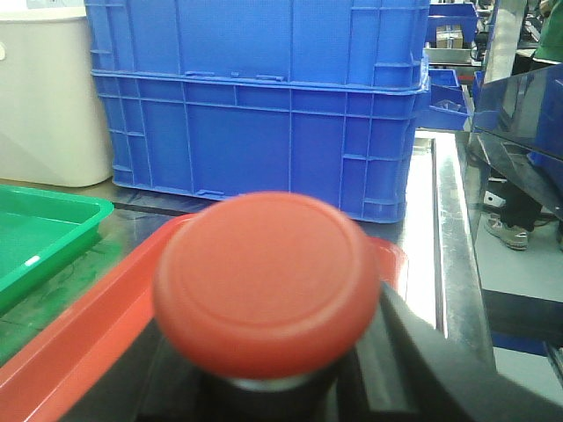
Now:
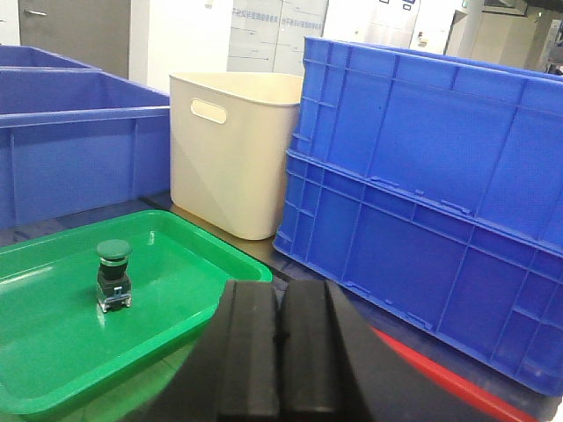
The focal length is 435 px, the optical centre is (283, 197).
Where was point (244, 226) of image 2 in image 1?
[75, 173]
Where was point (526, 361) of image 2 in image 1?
[366, 200]
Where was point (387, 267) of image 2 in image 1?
[230, 161]
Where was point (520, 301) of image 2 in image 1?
[347, 148]
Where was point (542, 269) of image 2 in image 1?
[355, 110]
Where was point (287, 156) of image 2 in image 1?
[93, 77]
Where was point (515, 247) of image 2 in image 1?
[329, 97]
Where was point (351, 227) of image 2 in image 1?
[184, 133]
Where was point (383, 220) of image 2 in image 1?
[211, 114]
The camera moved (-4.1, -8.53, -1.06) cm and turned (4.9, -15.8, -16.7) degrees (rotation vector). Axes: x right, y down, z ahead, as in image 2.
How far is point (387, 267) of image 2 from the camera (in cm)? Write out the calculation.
Match in image 1: (230, 161)
Lens distortion: small
With the camera's turn undone = (230, 161) rotated by (-4.9, 15.8, 16.7) degrees = (356, 202)
Parallax in y = 202 - 267 = -65 px
Pixels from centre = 202 - 197 = 5 px
Depth = (focal length × move down - pixels from centre × move ahead) / parallax = (435 × (-8.53) - 5 × (-1.06)) / (-65) = (-3710.55 - (-5.3)) / (-65) = -3705.25 / (-65) = 57.0 cm
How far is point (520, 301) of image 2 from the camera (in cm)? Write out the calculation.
Match in image 1: (347, 148)
Lens distortion: small
With the camera's turn undone = (347, 148) rotated by (-4.9, 15.8, 16.7) degrees = (483, 223)
Parallax in y = 223 - 301 = -78 px
Pixels from centre = 223 - 197 = 26 px
Depth = (focal length × move down - pixels from centre × move ahead) / parallax = (435 × (-8.53) - 26 × (-1.06)) / (-78) = (-3710.55 - (-27.56)) / (-78) = -3682.99 / (-78) = 47.2 cm
